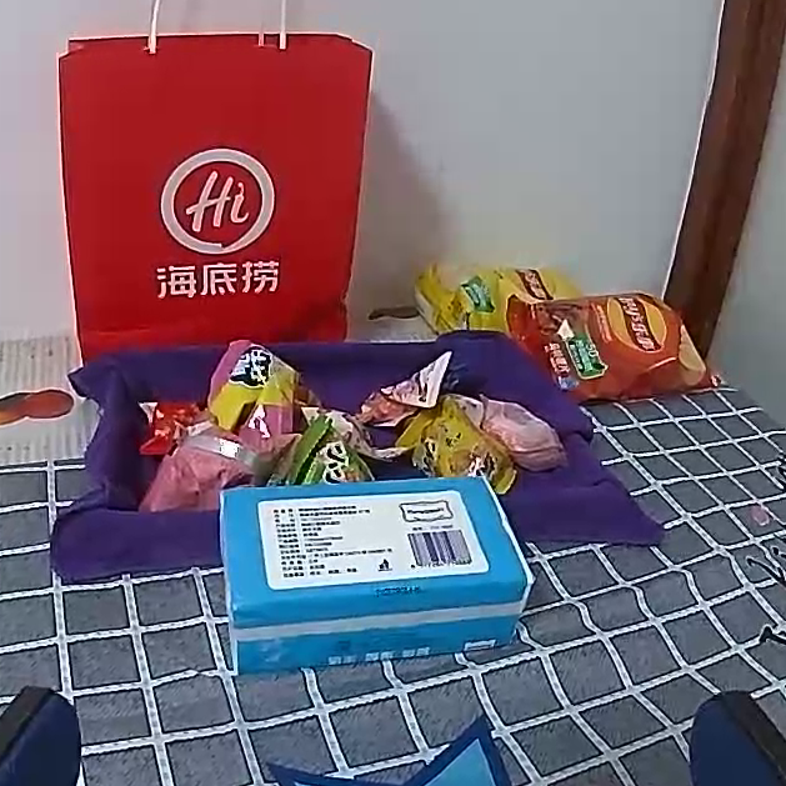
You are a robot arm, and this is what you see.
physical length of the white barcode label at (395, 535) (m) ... 0.11
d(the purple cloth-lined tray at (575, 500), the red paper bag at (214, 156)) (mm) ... 349
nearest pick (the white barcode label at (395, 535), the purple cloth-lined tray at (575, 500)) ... white barcode label
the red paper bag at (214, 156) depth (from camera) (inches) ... 20
